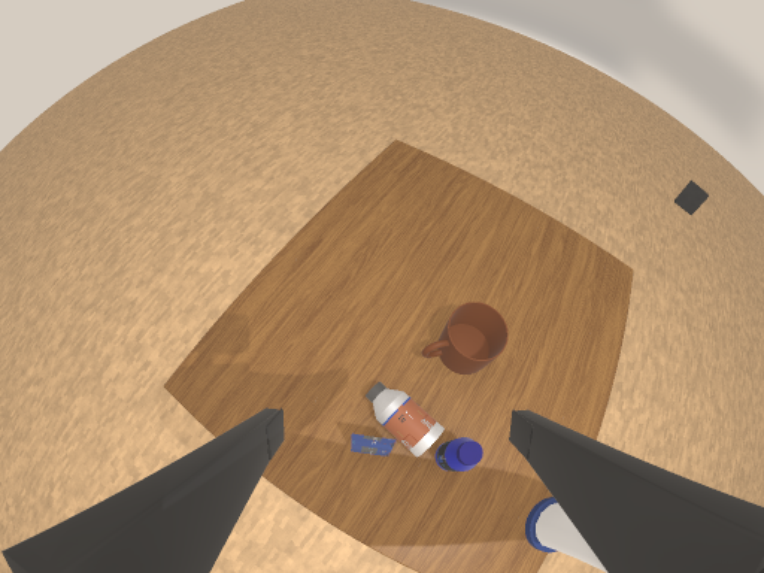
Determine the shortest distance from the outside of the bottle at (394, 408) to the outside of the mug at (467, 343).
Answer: 0.060 metres
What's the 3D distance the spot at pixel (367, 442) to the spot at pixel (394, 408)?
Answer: 0.060 metres
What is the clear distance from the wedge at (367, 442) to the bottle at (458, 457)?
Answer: 0.067 metres
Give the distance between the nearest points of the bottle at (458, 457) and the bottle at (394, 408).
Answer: 0.016 metres
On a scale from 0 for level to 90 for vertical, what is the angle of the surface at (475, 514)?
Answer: 0°
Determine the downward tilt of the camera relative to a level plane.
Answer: 60°
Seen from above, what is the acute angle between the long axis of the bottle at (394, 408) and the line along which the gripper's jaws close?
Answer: 43°
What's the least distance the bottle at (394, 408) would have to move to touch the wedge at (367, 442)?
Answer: 0.010 metres
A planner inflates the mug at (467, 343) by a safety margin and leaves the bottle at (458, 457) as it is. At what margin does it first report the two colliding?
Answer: 0.104 metres
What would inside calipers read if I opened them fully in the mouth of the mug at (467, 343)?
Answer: 0.087 metres
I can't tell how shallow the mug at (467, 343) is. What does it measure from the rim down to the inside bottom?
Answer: 0.073 metres
